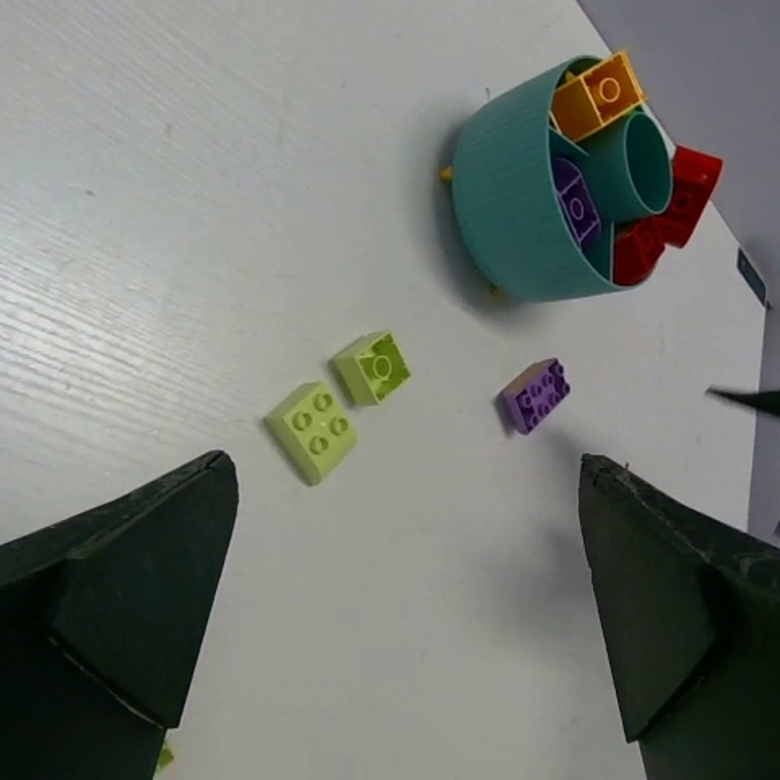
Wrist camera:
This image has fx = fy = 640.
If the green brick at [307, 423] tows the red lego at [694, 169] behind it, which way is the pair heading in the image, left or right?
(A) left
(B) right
A
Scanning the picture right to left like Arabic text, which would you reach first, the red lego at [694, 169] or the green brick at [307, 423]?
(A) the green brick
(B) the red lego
B
